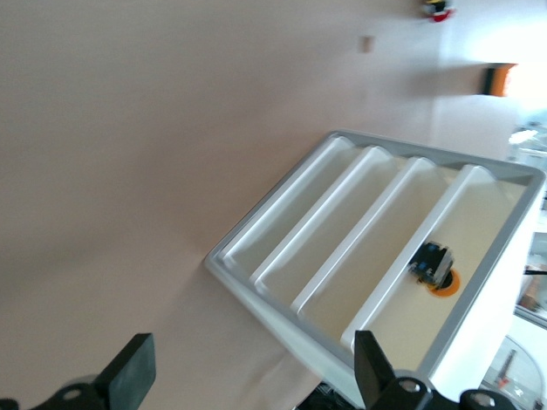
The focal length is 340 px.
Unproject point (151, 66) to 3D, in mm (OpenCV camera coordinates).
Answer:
(-117, -132, 325)

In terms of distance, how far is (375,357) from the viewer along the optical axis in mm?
122

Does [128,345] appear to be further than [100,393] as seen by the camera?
Yes

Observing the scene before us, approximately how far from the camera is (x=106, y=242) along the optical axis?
347 mm

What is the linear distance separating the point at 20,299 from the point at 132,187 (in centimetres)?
14.2

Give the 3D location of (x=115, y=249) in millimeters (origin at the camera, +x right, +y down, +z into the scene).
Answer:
(-166, 46, 356)

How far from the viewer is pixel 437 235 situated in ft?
1.187

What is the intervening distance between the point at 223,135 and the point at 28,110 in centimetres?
19.1

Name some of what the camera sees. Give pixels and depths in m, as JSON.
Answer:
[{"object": "dark handle", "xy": [434, 268], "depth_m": 0.332}]

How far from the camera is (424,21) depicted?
0.632 m

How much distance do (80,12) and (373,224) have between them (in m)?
0.350

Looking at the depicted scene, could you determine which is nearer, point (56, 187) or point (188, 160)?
point (56, 187)

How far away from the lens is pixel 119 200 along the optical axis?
1.125 ft

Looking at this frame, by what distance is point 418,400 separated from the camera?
95 mm

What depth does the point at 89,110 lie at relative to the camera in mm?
300

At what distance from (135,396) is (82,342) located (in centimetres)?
28.7

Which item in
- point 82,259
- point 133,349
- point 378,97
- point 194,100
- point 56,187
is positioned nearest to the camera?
point 133,349

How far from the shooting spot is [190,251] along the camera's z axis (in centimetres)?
42.4
